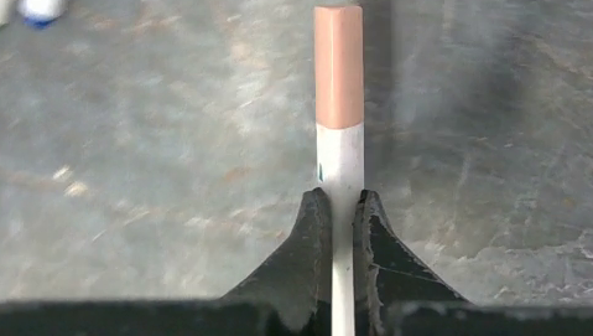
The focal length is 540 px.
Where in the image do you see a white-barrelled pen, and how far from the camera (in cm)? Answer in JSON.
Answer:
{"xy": [339, 91], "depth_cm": 13.4}

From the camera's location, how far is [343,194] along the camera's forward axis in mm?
140

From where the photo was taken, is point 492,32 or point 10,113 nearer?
point 492,32

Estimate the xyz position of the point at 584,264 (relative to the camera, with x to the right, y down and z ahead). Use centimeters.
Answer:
(8.7, 2.9, 15.5)

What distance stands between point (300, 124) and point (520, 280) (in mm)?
85

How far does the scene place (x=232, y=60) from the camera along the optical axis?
16.4 cm

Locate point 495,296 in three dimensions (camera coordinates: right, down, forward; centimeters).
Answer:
(6.4, 4.1, 16.6)

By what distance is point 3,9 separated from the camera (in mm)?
175

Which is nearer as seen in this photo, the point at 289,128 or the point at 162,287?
the point at 289,128

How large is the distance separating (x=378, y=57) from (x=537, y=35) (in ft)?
0.143

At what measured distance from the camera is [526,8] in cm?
13.3

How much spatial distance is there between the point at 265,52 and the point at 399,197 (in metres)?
0.060

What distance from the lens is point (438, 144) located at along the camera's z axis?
15.4 centimetres

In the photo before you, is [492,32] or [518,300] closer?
[492,32]

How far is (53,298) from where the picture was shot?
0.748ft

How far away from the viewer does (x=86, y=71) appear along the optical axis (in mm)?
181

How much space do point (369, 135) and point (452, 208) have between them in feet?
0.112

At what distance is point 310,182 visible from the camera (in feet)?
0.565
